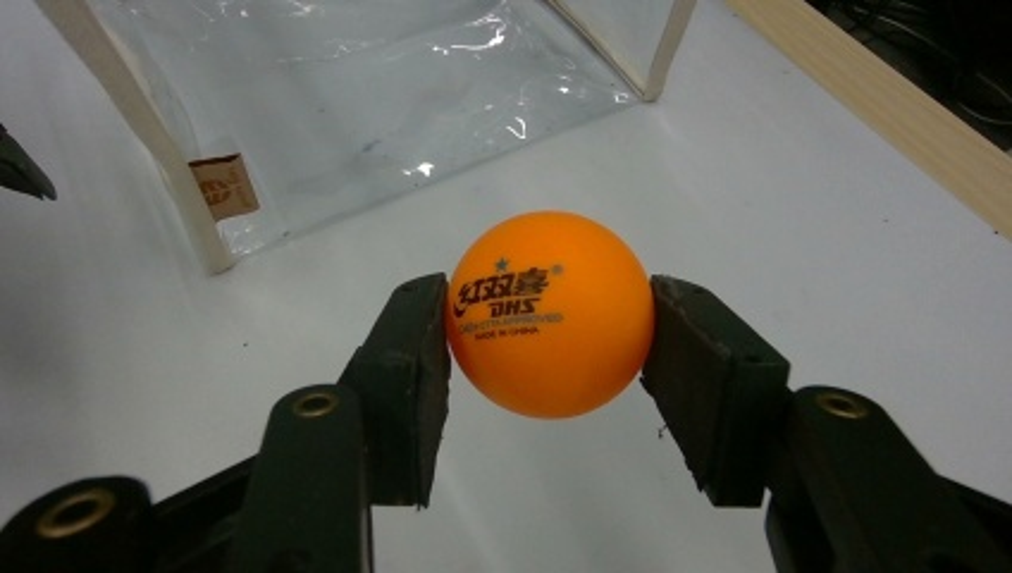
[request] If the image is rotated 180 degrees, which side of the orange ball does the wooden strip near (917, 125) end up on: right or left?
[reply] left
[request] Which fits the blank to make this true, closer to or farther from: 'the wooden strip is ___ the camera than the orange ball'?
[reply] farther from
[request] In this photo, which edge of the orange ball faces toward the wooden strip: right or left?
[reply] right
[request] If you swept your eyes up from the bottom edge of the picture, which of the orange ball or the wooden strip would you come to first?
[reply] the orange ball
